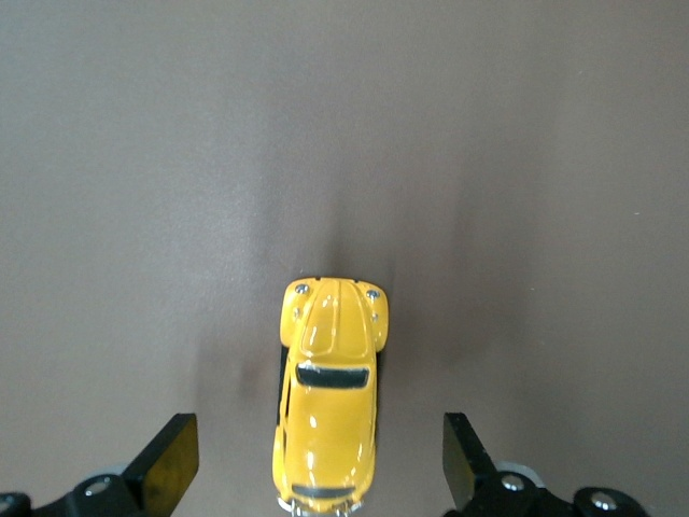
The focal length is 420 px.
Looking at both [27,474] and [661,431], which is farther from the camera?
[661,431]

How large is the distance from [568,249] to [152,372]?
207 millimetres

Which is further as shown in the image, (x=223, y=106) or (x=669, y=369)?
(x=669, y=369)

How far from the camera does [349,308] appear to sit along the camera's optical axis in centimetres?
17.8

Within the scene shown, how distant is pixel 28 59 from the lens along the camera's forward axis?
0.182 meters

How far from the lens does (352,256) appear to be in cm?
19.6

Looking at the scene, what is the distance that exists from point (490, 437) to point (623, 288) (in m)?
0.100

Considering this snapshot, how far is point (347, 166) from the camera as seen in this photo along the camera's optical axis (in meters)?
0.194

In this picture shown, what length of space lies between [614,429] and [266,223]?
201 mm

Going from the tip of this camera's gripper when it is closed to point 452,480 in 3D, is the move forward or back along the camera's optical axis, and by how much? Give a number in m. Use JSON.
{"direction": "back", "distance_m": 0.029}

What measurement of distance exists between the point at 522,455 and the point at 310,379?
4.69 inches

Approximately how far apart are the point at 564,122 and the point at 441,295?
0.337 ft

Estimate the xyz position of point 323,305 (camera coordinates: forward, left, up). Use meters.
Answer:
(0.177, 0.010, -0.018)

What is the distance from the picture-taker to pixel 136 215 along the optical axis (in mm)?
189

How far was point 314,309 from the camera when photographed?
17.7 centimetres

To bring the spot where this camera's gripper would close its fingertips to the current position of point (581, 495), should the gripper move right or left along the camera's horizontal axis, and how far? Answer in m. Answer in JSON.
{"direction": "right", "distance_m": 0.065}

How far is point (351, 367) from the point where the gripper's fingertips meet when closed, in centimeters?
2.4

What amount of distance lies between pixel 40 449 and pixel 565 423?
9.87 inches

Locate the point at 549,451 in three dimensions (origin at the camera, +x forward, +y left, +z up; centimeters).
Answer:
(20.7, -10.1, -9.4)

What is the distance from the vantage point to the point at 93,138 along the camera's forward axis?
7.31 inches

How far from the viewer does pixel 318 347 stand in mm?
172

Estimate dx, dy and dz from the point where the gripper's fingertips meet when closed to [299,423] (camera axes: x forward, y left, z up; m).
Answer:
(0.003, 0.009, -0.002)

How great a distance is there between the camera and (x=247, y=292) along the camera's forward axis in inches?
7.63

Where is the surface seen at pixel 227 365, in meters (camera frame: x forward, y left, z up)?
(0.195, 0.056, -0.048)
